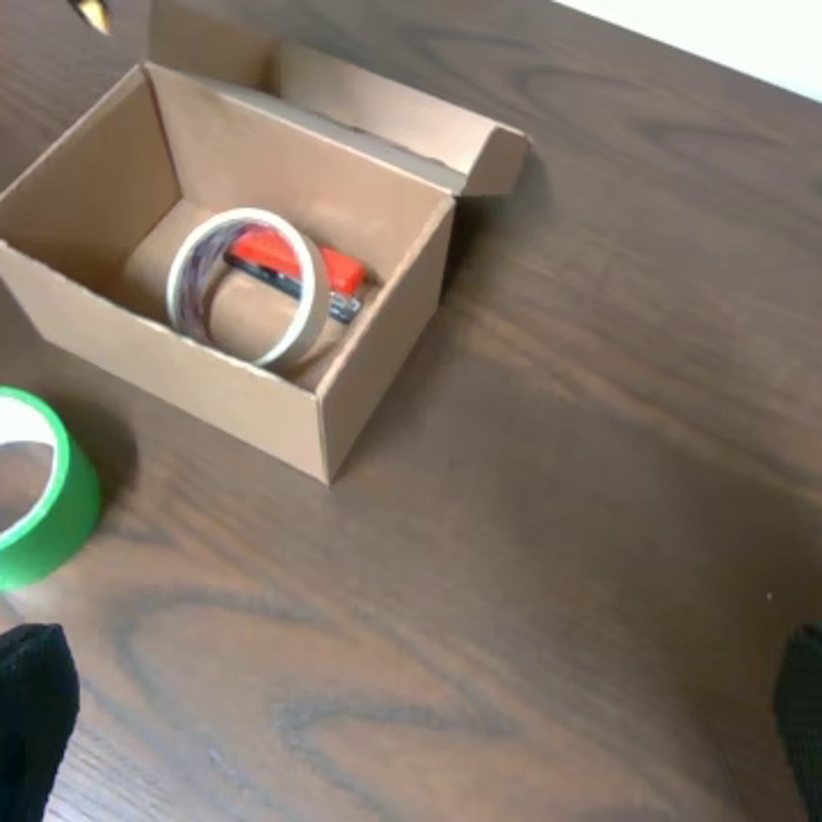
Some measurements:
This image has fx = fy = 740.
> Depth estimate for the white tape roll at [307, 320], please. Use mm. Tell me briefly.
389 mm from the camera.
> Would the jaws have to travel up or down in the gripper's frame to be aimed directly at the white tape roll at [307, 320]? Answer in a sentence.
In the gripper's own frame, the vertical direction toward the white tape roll at [307, 320] is down.
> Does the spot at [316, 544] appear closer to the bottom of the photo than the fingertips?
No.
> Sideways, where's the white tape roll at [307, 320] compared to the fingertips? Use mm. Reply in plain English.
For the white tape roll at [307, 320]: 61 mm to the left.
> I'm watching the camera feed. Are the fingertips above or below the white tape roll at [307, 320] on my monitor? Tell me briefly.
The fingertips appear below the white tape roll at [307, 320] in the picture.
